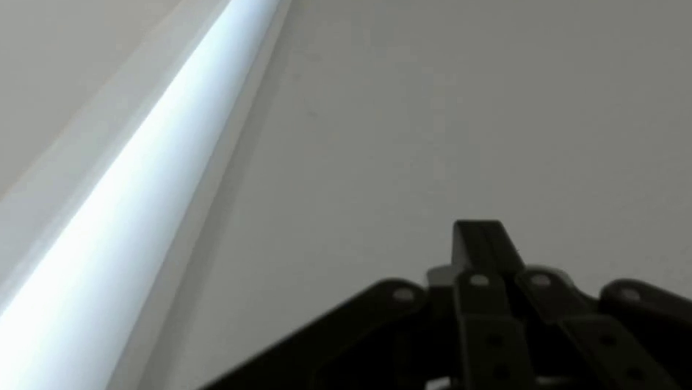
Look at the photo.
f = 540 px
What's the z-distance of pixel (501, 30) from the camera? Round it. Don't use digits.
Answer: Forty-nine centimetres.
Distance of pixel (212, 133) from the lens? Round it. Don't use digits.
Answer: Thirty-nine centimetres.
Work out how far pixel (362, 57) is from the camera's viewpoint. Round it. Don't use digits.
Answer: Forty-nine centimetres.
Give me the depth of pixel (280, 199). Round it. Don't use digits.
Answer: Thirty-four centimetres.
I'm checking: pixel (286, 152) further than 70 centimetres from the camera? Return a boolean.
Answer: False
